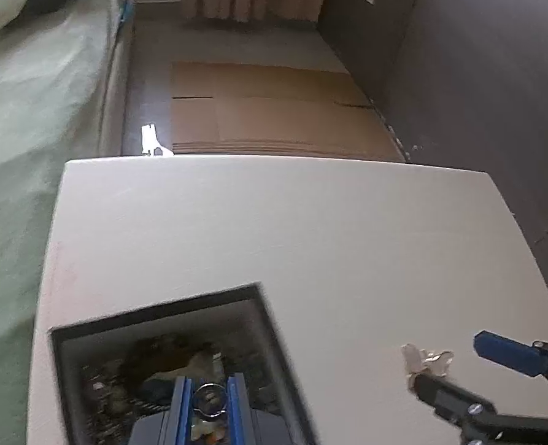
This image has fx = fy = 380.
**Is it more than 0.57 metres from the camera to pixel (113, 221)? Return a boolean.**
false

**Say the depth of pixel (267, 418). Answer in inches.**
3.6 inches

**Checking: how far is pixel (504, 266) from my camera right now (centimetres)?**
31.6 centimetres

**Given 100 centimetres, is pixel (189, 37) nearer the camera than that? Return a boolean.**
false

